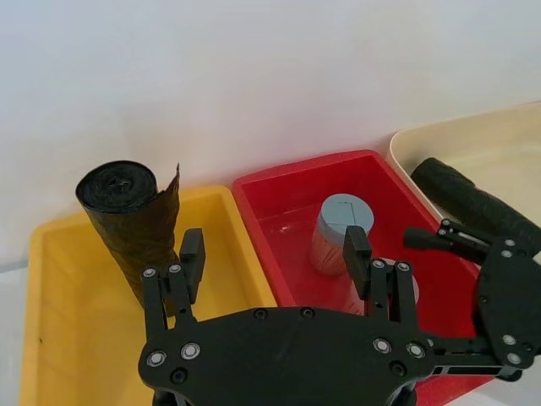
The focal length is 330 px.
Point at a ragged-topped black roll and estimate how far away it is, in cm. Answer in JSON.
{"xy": [132, 216], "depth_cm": 19.9}
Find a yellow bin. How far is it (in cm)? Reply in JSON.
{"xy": [85, 321], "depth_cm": 31.6}
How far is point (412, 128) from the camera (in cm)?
43.2
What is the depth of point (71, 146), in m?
0.27
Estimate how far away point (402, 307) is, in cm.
13.2
